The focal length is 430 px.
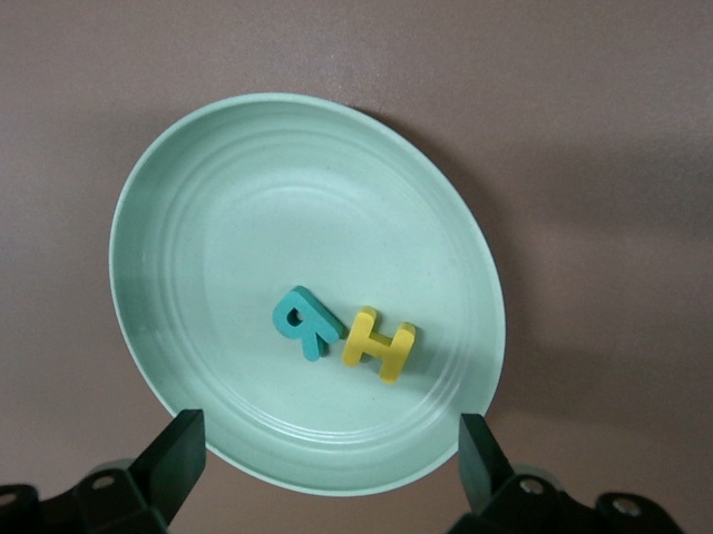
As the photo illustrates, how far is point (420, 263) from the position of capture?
0.644 ft

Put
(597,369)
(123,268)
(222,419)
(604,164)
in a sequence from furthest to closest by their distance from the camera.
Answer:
(222,419)
(123,268)
(597,369)
(604,164)

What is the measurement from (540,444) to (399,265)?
11.4 centimetres

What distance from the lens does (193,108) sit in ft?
0.698

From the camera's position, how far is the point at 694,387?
0.184 m

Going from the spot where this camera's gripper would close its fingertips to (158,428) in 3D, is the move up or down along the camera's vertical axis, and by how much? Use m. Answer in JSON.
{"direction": "down", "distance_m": 0.045}

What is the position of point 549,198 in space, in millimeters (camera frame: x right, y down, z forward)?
(78, -30, 178)

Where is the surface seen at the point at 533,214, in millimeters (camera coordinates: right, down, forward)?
(73, -24, 181)

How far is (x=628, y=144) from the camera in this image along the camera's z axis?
0.164 m

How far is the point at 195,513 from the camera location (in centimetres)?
31.0

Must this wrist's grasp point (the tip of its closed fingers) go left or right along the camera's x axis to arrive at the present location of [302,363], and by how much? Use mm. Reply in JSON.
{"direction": "left", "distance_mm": 21}

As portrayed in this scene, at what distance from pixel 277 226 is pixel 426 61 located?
0.328ft

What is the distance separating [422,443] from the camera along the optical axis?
20.9 cm

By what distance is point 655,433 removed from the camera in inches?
7.65

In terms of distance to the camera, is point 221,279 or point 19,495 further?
point 221,279

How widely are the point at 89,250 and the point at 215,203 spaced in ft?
0.341

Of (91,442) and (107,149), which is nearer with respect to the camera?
(107,149)

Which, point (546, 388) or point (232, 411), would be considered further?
point (232, 411)

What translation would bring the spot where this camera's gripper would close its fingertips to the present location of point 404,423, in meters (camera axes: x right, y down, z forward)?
(0.033, 0.015, 0.055)

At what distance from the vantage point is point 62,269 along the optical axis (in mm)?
274

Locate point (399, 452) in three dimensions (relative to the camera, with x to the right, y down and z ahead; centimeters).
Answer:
(2.0, 9.1, 21.7)

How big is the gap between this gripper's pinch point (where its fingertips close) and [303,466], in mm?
88

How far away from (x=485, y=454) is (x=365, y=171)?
0.400 ft

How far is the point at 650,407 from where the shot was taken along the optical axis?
19.1cm

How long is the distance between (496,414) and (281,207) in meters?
0.147

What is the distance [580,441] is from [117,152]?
281 millimetres

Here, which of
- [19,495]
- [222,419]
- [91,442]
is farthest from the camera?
[91,442]
